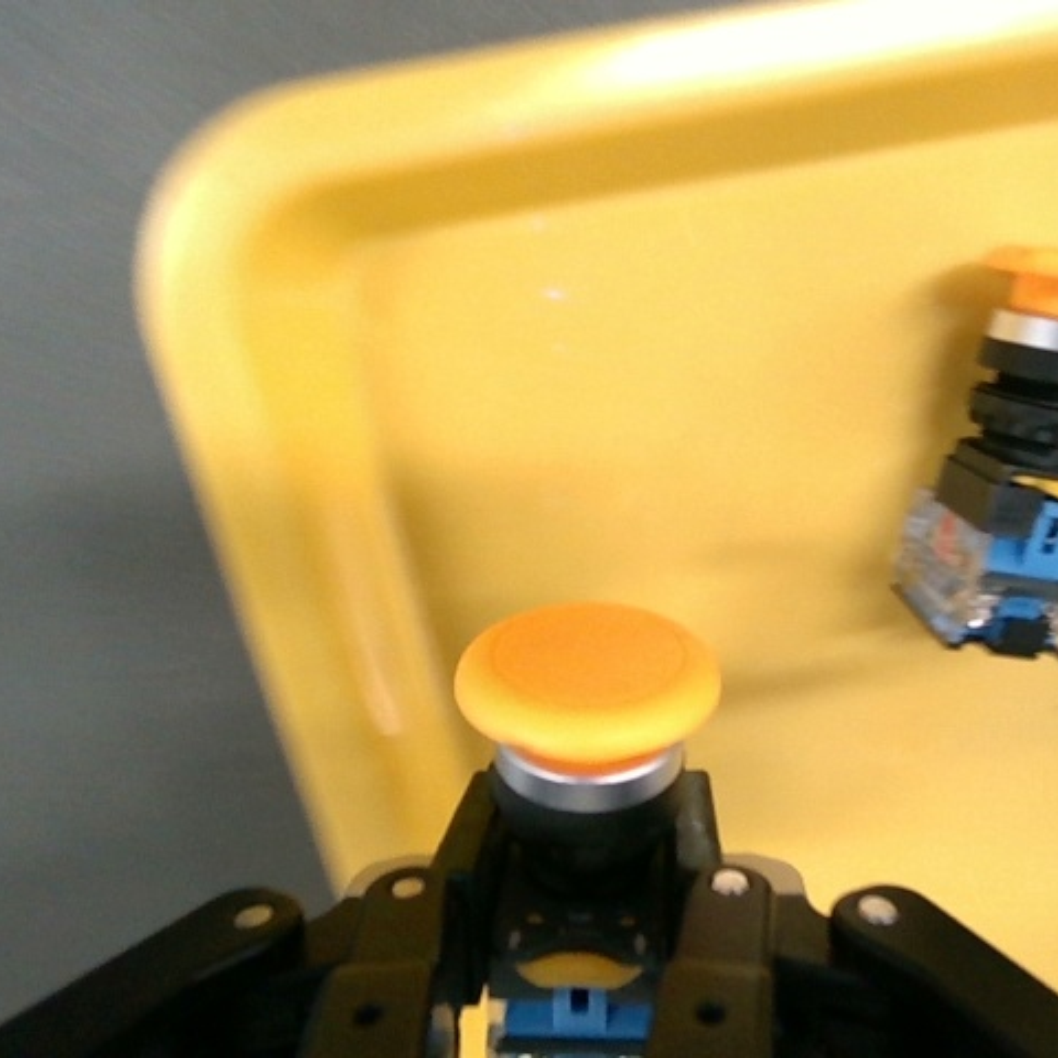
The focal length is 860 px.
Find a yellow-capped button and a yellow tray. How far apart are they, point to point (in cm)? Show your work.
Yellow-capped button: at (589, 695), depth ≈ 12.7 cm
Yellow tray: at (578, 333), depth ≈ 17.8 cm
Difference across the image ≈ 6.6 cm
Depth difference = 17.8 − 12.7 = 5.1 cm
Straight-line distance = √(difference across the image² + depth difference²) = √(6.6² + 5.1²) = 8.3 cm
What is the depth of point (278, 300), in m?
0.15
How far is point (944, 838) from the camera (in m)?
0.22
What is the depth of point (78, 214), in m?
0.17
